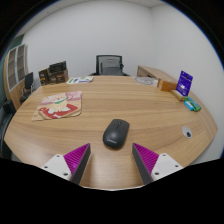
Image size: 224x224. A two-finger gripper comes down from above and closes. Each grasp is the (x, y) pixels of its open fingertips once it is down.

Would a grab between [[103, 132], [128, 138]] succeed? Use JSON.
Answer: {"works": true}

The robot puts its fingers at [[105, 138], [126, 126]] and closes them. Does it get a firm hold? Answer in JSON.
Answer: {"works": false, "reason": "too_narrow"}

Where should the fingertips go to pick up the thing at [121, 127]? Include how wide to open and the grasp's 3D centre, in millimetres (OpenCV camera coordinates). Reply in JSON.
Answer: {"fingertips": [[104, 128], [130, 138]], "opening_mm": 83, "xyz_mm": [14, 64, 251]}

